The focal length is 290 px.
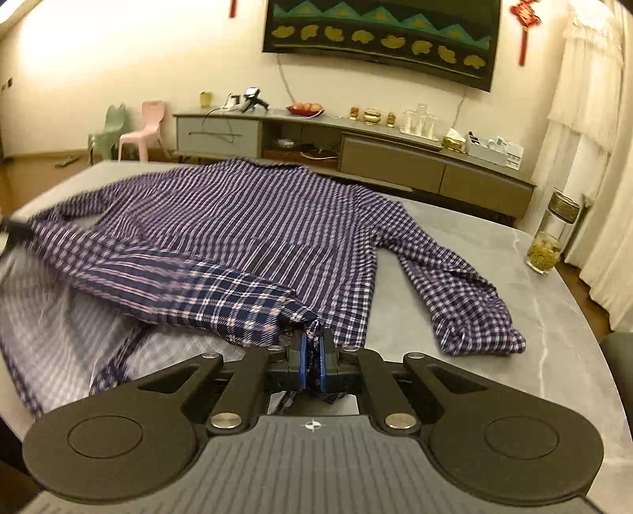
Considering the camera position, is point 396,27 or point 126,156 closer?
point 396,27

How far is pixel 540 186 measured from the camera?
132.5 centimetres

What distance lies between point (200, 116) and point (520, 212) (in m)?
2.019

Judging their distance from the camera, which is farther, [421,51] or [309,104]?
[309,104]

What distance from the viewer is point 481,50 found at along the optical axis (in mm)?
1180

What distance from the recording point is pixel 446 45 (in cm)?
123.0

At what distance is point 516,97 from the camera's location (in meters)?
1.327

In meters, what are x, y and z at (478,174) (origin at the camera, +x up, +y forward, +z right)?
(0.511, 1.411, 0.922)

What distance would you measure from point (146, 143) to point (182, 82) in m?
0.526

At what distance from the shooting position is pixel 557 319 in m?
0.394

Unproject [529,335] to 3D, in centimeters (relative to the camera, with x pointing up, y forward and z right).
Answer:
(-10.6, 35.9, 33.5)

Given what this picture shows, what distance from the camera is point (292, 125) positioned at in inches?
64.92

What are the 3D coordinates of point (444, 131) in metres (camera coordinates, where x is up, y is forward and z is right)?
(0.857, 1.607, 0.840)

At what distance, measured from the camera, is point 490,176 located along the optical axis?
139.8 centimetres

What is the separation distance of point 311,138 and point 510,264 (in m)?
1.459

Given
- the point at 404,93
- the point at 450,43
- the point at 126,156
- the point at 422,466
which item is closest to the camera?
the point at 422,466

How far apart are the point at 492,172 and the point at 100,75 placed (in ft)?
10.280

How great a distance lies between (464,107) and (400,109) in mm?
416

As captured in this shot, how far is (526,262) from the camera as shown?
0.527 metres

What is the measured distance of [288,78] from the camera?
1.627 meters

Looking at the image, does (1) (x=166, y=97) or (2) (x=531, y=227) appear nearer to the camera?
(2) (x=531, y=227)

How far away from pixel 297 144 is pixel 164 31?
4.716 ft

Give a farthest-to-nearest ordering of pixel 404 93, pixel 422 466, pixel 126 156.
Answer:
pixel 126 156 → pixel 404 93 → pixel 422 466
